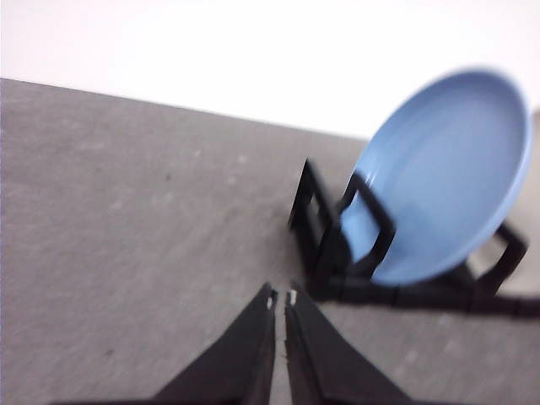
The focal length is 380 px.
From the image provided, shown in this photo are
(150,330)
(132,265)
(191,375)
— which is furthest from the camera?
(132,265)

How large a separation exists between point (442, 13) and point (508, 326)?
0.55 m

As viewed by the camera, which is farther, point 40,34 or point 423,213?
point 40,34

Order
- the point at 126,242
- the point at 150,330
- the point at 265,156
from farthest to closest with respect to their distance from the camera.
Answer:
the point at 265,156 > the point at 126,242 > the point at 150,330

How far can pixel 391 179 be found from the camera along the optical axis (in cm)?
41.2

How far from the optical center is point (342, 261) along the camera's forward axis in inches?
13.57

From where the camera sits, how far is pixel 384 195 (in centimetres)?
40.9

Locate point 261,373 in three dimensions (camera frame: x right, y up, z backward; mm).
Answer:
(-4, -39, -87)

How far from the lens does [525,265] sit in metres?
0.36

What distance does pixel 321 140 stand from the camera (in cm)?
71.0

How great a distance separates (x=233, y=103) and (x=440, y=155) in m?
0.44

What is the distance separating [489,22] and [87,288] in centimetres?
75.6

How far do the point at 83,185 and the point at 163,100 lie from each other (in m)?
0.33

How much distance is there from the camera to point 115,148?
0.50 m

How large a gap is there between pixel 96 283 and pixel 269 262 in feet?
0.48

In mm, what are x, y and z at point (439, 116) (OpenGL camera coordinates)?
(157, 85, -381)

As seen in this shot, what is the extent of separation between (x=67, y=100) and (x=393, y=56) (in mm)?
556

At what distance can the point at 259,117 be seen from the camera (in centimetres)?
72.6

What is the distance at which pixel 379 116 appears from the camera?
29.67 inches

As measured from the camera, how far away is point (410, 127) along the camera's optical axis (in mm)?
406

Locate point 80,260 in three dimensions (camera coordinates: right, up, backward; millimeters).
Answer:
(-160, -47, -309)

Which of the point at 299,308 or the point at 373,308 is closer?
the point at 299,308
